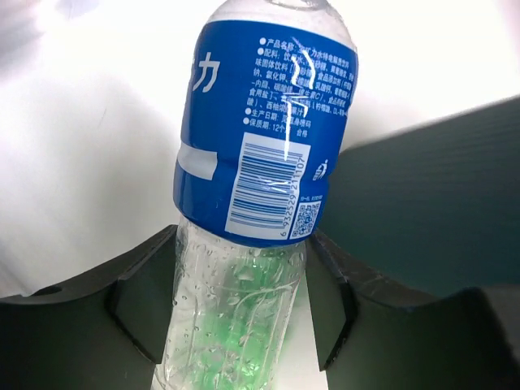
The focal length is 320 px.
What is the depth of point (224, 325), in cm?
12.9
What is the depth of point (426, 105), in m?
0.37
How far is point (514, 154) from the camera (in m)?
0.14
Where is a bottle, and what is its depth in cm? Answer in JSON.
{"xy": [271, 87], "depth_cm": 9.6}
